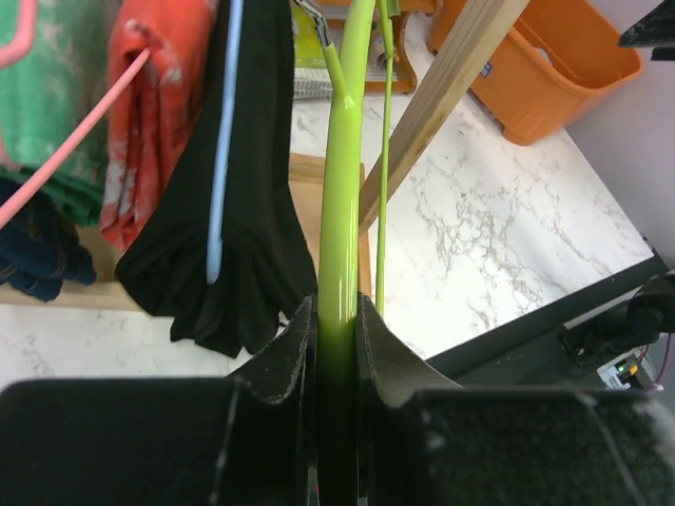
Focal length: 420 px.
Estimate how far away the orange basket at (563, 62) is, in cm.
84.0
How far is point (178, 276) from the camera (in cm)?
24.7
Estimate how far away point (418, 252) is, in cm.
65.5
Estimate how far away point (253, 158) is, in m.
0.22
